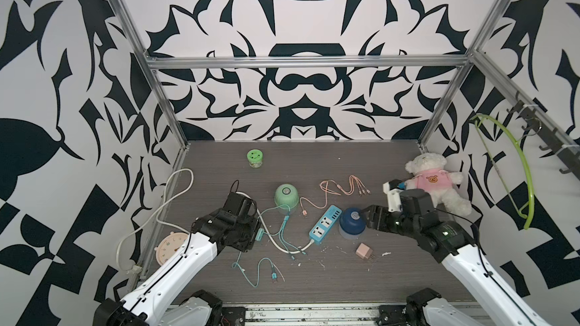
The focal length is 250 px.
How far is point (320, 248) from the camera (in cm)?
89.8
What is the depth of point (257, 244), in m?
0.906
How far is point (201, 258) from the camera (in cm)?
50.6
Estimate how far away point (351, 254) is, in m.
0.881
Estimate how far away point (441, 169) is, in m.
1.016
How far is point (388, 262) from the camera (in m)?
0.878
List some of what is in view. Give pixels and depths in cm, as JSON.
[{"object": "green lidded round tin", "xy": [255, 157], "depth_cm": 109.9}, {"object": "pink charger plug cube", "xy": [364, 251], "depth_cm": 86.5}]
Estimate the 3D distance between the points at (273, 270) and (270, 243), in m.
0.093
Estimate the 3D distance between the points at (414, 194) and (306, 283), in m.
0.468
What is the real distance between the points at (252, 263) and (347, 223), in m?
0.347
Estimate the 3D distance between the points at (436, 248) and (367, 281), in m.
0.378
